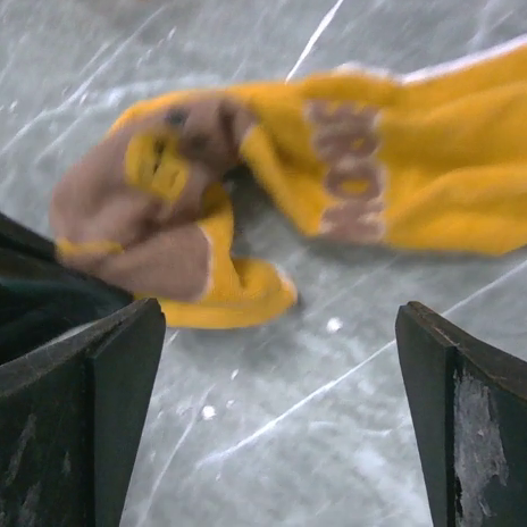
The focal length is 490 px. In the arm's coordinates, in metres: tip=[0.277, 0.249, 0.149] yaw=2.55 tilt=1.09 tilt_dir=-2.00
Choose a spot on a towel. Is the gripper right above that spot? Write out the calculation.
Towel: at (453, 160)
Where the gripper would land: (359, 331)
Gap right in the picture: about 0.057 m
Gap up in the picture: about 0.086 m
Picture right, in the arm's axes = (cos(yaw), sin(yaw)) = (cos(2.55), sin(2.55)) = (-0.830, 0.558)
Picture up, in the arm's axes = (-sin(yaw), cos(yaw)) = (-0.558, -0.830)
Move = gap right * picture right + gap up * picture up = 0.057 * (-0.830, 0.558) + 0.086 * (-0.558, -0.830) = (-0.095, -0.040) m
New position = tip + move = (0.277, 0.249) + (-0.095, -0.040) = (0.182, 0.209) m
Length of the move = sqrt((-0.095)^2 + (-0.040)^2) = 0.103 m
Lined up (within 0.02 m)? 0.103 >= 0.02, so no
